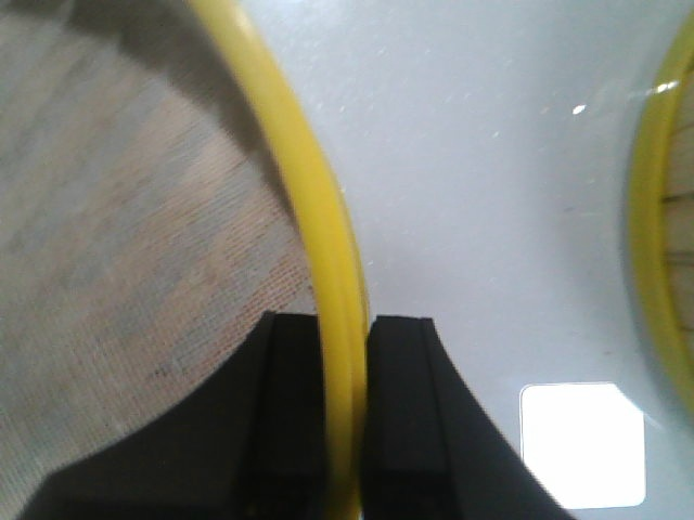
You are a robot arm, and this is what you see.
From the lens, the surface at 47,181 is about 5.8 inches away.
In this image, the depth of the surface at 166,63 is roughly 5.8 inches.
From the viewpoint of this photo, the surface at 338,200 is 4.3 inches away.
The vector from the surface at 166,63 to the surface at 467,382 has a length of 5.1 inches.
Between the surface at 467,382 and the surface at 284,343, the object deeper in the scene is the surface at 467,382.
